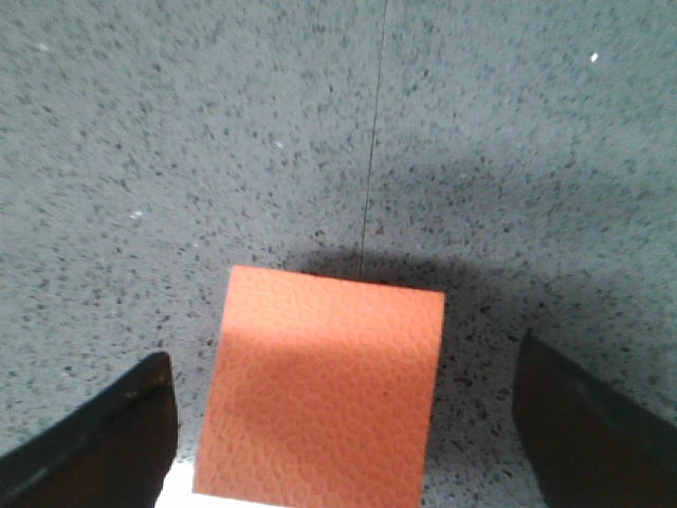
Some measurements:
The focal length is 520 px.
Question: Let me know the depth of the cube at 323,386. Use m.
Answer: Around 0.140m.

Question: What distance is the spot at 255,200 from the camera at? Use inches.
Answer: Its depth is about 8.6in.

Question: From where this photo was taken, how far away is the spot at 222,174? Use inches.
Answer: The spot at 222,174 sits about 8.7in away.

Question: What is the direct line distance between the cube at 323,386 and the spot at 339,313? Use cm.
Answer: That's roughly 2.0cm.

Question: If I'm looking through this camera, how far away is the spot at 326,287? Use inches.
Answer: Around 5.8in.

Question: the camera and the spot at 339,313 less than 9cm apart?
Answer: no

